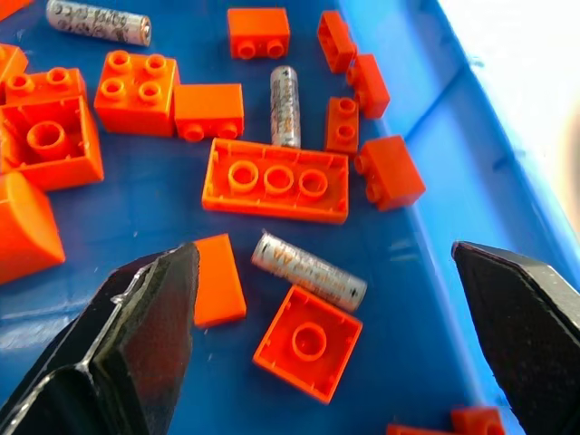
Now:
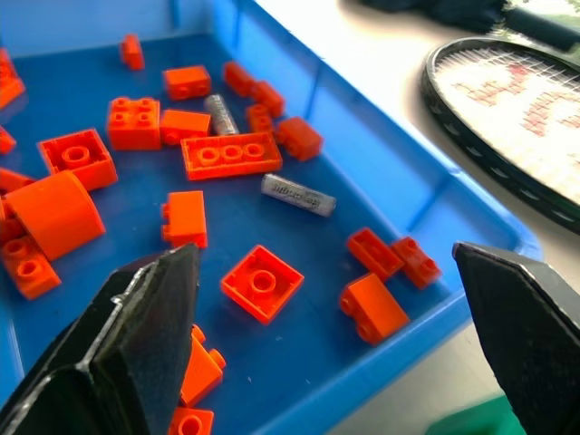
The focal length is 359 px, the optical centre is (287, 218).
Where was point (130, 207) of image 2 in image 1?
[109, 232]
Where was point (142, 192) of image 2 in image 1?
[133, 210]
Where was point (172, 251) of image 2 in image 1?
on the gripper
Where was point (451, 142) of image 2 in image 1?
out of view
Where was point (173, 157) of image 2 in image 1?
[195, 158]
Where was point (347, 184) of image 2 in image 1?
[437, 274]
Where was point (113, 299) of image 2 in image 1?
on the gripper
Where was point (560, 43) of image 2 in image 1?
out of view
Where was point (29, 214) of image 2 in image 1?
out of view
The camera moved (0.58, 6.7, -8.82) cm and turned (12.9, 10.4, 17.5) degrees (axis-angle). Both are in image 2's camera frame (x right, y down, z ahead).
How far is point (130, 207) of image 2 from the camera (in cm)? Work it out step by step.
In image 1: (109, 232)
Lens distortion: small
Without the rotation = (109, 232) rotated by (-12.9, -10.4, -17.5) degrees = (35, 396)
Parallax in y = 396 - 207 = 189 px
Pixels from centre = 396 - 218 = 178 px
Depth = (focal length · move down - pixels from centre · move ahead) / parallax = (359 · 6.7 - 178 · (-8.82)) / 189 = (2405.3 - (-1569.96)) / 189 = 3975.26 / 189 = 21.0 cm
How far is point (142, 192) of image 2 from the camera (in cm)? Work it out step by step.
In image 1: (133, 210)
Lens distortion: small
Without the rotation = (133, 210) rotated by (-12.9, -10.4, -17.5) degrees = (60, 359)
Parallax in y = 359 - 192 = 167 px
Pixels from centre = 359 - 218 = 141 px
Depth = (focal length · move down - pixels from centre · move ahead) / parallax = (359 · 6.7 - 141 · (-8.82)) / 167 = (2405.3 - (-1243.62)) / 167 = 3648.92 / 167 = 21.8 cm
